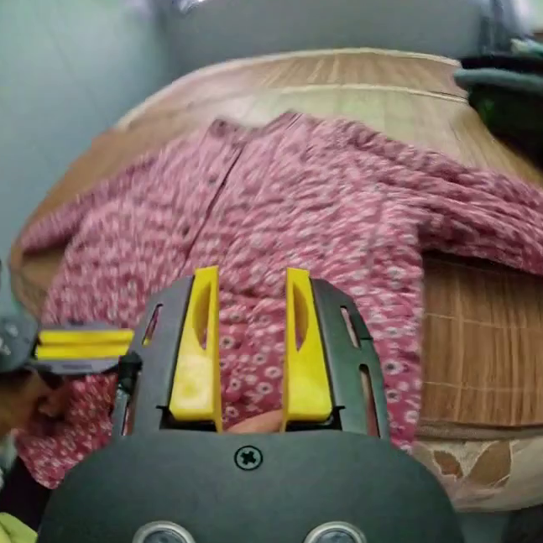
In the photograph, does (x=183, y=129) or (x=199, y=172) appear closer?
(x=199, y=172)

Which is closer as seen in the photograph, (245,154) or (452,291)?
(452,291)

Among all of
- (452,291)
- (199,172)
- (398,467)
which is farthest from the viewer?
(199,172)

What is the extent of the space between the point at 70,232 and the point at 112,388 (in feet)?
1.40

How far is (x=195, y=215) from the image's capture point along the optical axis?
13.08 inches

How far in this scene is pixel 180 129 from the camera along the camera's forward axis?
62.9cm

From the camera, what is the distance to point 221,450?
0.142 ft

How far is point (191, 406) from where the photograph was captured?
0.06 metres

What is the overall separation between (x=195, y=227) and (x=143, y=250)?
0.280 feet

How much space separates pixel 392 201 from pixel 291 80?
2.419ft

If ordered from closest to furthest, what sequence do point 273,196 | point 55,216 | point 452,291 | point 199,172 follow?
point 452,291 → point 273,196 → point 199,172 → point 55,216

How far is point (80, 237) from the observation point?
1.191 feet

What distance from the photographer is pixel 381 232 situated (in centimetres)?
22.9

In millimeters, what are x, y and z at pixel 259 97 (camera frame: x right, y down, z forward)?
(-28, -552, 631)

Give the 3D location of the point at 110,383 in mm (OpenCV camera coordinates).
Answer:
(-196, 136, 224)

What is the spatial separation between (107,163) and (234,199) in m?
0.70

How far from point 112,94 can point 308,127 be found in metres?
1.89

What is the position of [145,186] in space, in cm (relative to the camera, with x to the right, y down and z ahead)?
(-25.6, -17.8, 42.3)

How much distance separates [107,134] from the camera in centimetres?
91.0

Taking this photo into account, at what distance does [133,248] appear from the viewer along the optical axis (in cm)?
32.0

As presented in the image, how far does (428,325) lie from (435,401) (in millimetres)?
76

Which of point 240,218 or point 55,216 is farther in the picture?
point 55,216

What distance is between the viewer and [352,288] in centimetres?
21.0
